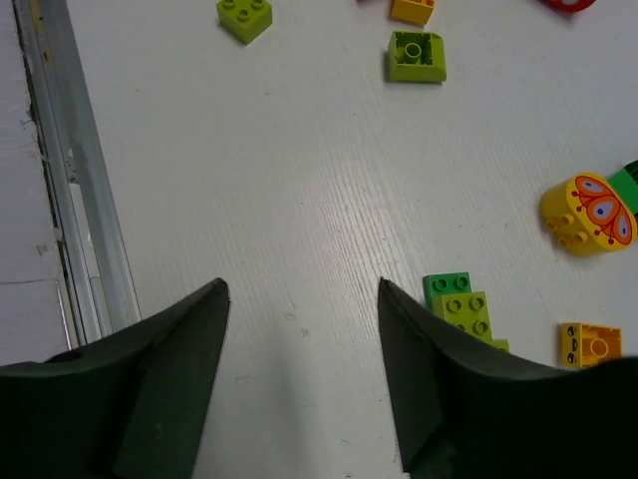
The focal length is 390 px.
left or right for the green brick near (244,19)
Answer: Left
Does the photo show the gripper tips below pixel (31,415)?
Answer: No
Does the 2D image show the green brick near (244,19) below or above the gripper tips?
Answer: Above
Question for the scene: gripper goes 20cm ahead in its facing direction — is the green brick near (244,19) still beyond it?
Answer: Yes
